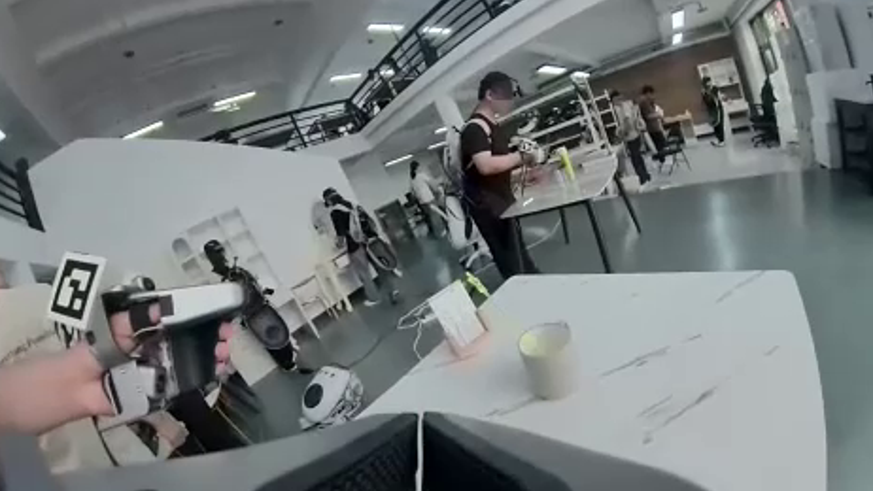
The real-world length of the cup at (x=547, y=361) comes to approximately five inches.
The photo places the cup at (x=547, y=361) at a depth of fifteen inches.
